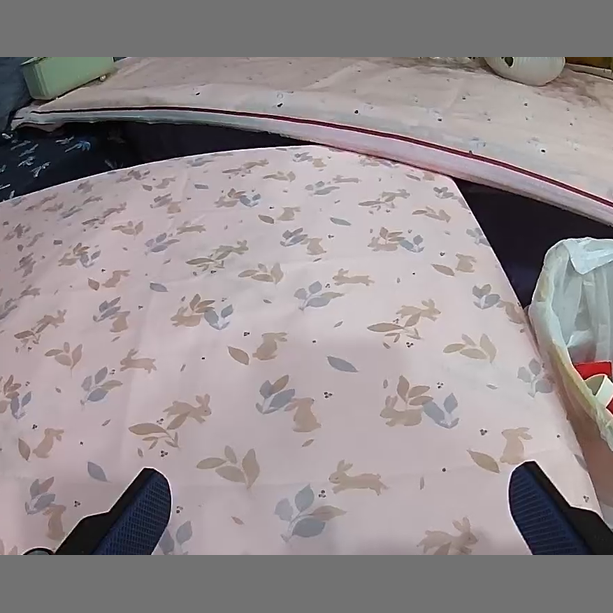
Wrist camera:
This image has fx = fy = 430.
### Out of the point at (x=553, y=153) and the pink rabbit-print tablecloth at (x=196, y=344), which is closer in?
The pink rabbit-print tablecloth at (x=196, y=344)

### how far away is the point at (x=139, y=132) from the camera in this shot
Approx. 78.1 centimeters

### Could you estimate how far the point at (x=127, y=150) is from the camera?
Approx. 78.5 centimeters

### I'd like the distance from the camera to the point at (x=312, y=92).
Approx. 50.7 centimeters

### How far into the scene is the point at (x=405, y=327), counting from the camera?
Approx. 28.1 centimeters

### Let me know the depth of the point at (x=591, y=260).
Approx. 31.1 centimeters

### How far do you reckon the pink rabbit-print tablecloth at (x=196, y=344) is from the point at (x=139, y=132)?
Approx. 68.2 centimeters

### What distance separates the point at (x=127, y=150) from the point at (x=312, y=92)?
Approx. 46.4 centimeters

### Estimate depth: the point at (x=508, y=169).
Approx. 39.7 centimeters

